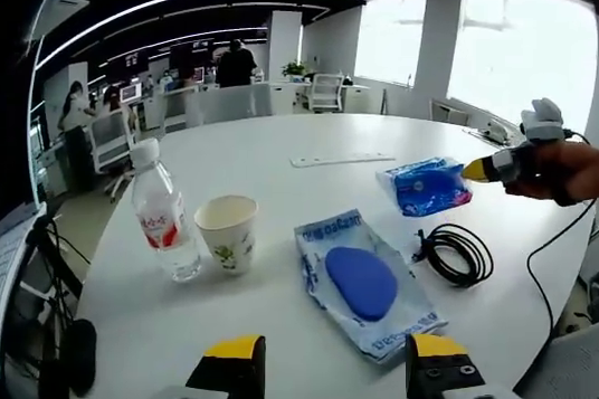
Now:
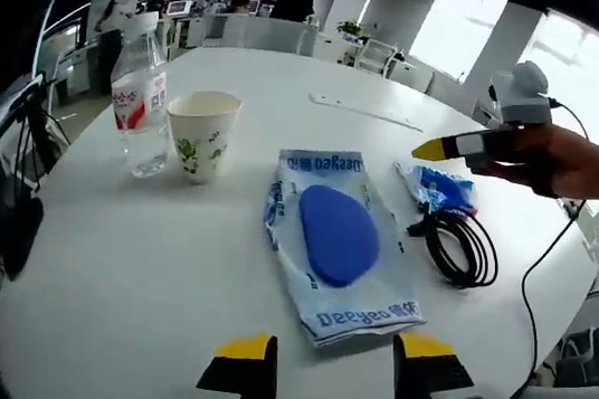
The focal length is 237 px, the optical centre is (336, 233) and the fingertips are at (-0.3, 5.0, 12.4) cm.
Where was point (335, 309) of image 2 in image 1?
[382, 336]
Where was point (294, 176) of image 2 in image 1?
[313, 246]
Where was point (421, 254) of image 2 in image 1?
[429, 272]
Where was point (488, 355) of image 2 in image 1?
[507, 330]
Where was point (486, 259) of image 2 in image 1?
[482, 256]
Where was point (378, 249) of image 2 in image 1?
[396, 282]
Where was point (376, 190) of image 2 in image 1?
[378, 236]
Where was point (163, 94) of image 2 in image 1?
[185, 210]
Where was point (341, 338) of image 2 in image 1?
[393, 353]
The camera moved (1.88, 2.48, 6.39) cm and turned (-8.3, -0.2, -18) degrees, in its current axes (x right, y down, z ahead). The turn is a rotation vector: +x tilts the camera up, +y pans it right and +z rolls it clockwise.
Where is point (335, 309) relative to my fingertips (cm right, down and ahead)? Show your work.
In image 1: (382, 336)
Lens distortion: too large to triangulate
Depth by eye ≈ 16.6 cm
Right of the camera ≈ -0.1 cm
Down from the camera ≈ 5.6 cm
Offset = (right, down, depth) - fingertips = (-0.1, 5.6, 16.6) - (-0.3, 5.0, 12.4) = (0.2, 0.6, 4.2) cm
Between the fingers? no
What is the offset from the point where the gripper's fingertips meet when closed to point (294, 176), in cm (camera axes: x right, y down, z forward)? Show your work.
In image 1: (313, 246)
Lens distortion: too large to triangulate
Depth by eye ≈ 24.8 cm
Right of the camera ≈ -4.5 cm
Down from the camera ≈ -6.2 cm
Offset = (right, down, depth) - fingertips = (-4.5, -6.2, 24.8) - (-0.3, 5.0, 12.4) = (-4.2, -11.2, 12.4) cm
Between the fingers? no
